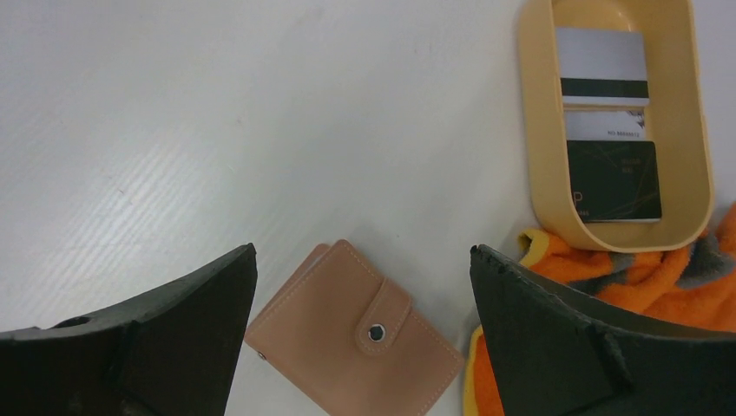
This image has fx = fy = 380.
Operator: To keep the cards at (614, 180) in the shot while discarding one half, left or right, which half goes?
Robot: Left.
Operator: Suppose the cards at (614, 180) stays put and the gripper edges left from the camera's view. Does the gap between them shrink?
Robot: No.
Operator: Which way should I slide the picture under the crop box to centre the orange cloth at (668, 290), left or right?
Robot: Left.
